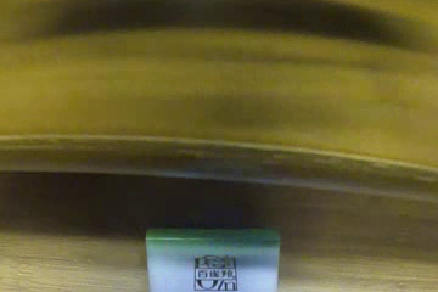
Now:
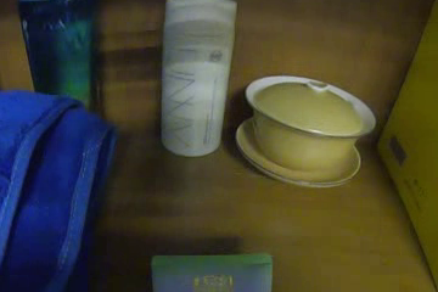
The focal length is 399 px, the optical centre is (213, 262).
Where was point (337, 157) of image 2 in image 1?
out of view
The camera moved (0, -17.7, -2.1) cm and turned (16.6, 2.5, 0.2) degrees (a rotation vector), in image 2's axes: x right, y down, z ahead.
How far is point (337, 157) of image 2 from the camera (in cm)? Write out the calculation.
Same point in image 1: out of view, so can't triangulate
Depth: about 23.9 cm
